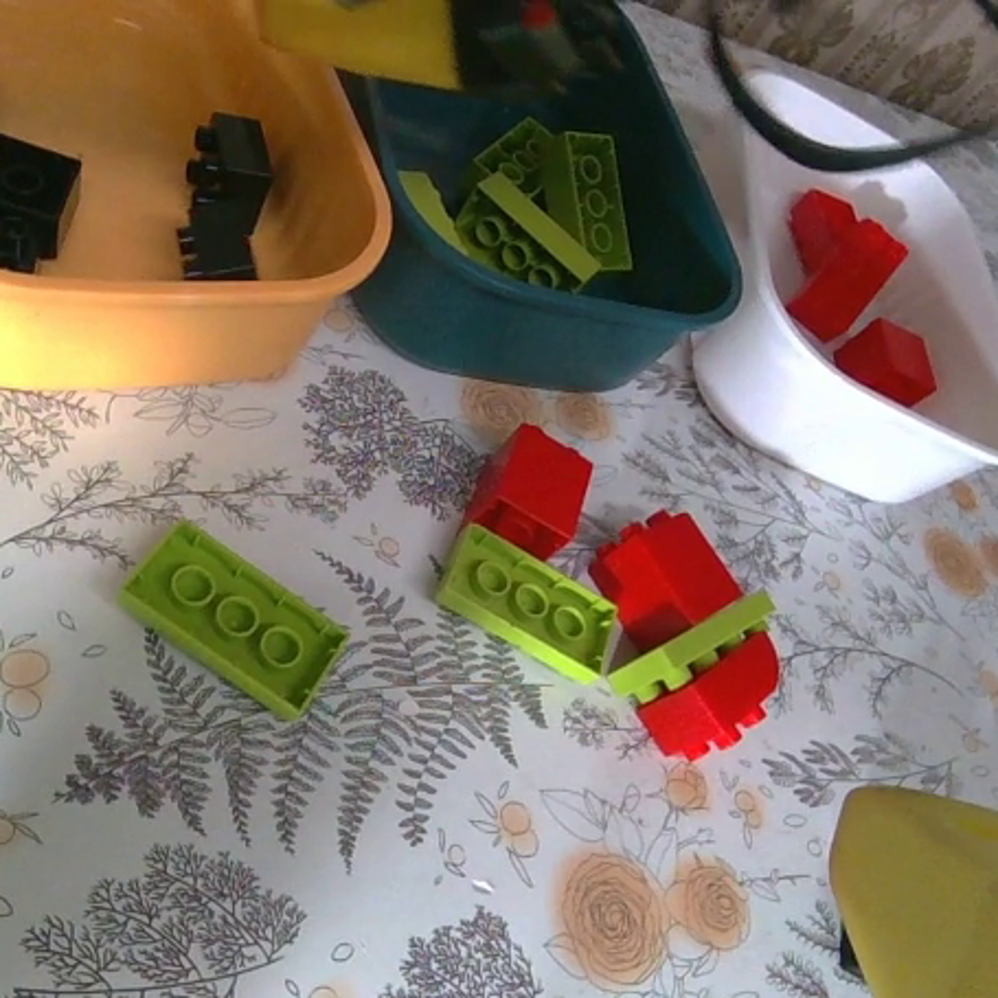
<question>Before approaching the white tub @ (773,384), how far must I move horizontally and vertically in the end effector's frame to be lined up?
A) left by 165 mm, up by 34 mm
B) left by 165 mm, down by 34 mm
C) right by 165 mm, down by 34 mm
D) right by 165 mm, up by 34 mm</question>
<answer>C)</answer>
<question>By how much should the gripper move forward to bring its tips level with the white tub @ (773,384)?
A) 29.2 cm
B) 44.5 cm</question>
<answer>A)</answer>
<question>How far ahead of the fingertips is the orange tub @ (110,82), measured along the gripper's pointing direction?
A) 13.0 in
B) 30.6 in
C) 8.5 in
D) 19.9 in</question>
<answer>A)</answer>
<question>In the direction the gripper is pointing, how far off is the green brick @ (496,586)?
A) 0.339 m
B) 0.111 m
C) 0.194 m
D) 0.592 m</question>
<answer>C)</answer>
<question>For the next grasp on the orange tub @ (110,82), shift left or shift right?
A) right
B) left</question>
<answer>B)</answer>
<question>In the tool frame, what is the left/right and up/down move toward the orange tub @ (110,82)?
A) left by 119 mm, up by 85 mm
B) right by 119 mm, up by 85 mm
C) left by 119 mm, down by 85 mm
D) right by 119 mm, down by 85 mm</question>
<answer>A)</answer>
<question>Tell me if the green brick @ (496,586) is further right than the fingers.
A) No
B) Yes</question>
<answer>B)</answer>
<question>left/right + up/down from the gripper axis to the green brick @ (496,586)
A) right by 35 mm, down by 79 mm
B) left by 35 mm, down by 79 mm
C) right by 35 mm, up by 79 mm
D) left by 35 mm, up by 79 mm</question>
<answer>A)</answer>
